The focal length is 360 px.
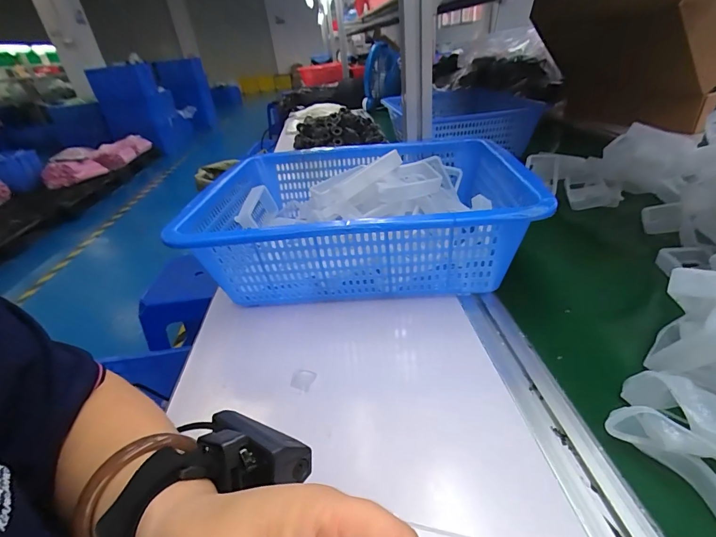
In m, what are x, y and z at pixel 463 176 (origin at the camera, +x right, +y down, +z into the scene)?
(0.171, -0.149, 0.590)

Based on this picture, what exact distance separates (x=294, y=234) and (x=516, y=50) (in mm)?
1137

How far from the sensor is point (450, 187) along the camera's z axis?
0.54 m

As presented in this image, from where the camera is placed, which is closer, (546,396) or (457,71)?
(546,396)

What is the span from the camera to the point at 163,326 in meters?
1.05

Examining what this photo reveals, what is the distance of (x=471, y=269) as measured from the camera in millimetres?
385

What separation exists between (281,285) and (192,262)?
863mm

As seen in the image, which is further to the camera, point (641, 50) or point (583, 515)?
point (641, 50)

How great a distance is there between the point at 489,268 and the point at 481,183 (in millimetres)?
233

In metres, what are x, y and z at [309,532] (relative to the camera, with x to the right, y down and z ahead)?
(-0.018, 0.098, 0.135)

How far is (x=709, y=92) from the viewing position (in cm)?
83.2

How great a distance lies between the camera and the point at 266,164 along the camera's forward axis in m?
0.61

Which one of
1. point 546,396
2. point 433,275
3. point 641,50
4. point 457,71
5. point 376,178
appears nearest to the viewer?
point 546,396

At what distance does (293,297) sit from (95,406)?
21.1 cm

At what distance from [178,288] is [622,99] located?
144.1 cm

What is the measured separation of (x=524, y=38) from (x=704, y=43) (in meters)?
0.47

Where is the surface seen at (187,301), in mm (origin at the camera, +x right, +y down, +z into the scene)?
(-474, 91, 1010)

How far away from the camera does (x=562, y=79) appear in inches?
46.15

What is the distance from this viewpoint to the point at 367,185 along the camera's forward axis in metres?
0.44

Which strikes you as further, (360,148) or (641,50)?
(641,50)

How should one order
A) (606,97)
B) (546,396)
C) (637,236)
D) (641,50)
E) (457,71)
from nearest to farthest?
(546,396) → (637,236) → (641,50) → (606,97) → (457,71)

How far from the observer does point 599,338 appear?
97.7cm

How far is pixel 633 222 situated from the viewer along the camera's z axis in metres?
0.67
